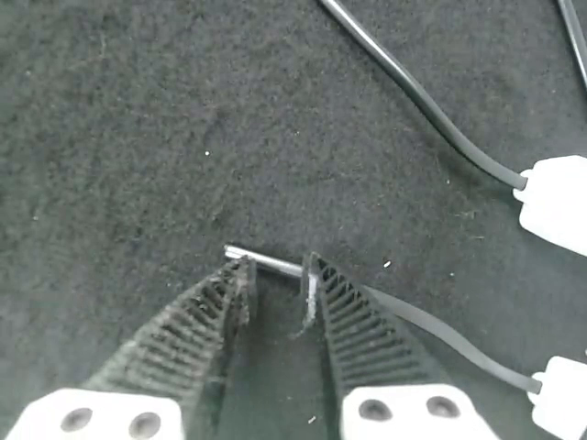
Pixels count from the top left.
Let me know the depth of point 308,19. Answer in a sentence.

Measured from the camera, point 308,19 is 14.1 centimeters away.

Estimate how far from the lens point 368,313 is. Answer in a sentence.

Point 368,313 lies at roughly 10.1 centimeters from the camera.

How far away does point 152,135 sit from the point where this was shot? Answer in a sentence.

The z-distance from the camera to point 152,135 is 12.8 centimeters.

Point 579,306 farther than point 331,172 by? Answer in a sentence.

Point 579,306 is more remote from the camera than point 331,172 by 2.4 centimeters.

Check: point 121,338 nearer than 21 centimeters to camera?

yes

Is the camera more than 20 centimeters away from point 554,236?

no

